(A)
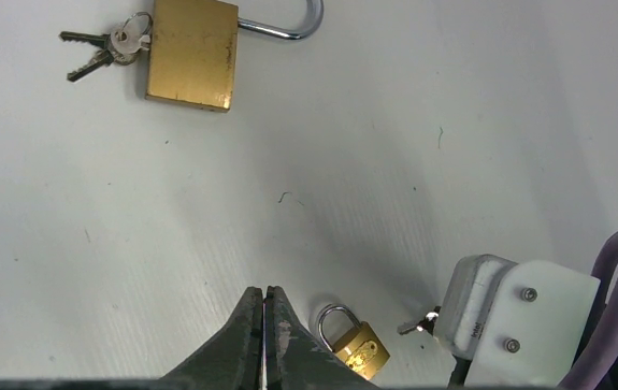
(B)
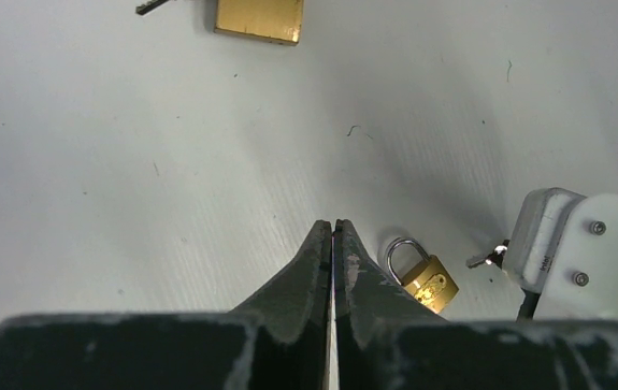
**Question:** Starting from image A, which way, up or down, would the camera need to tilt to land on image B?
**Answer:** down

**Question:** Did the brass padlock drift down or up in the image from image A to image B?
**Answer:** up

